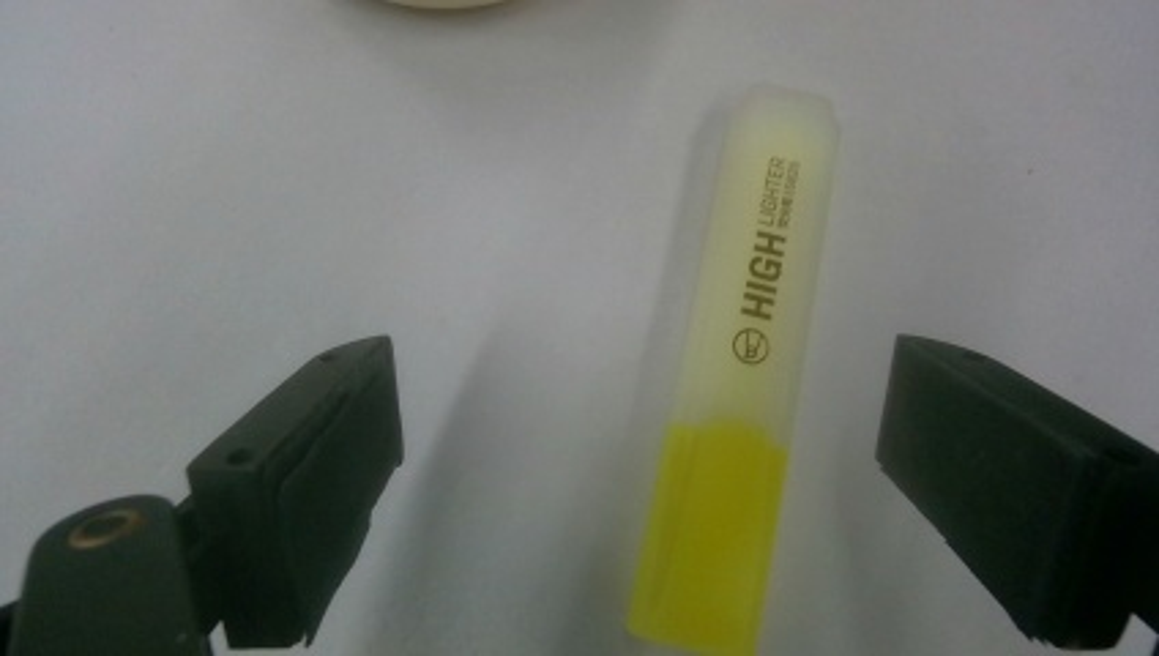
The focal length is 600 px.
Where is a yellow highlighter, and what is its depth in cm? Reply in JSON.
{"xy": [701, 575], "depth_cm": 11.1}
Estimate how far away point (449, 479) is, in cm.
12.4
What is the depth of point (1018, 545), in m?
0.070
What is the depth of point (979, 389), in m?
0.076
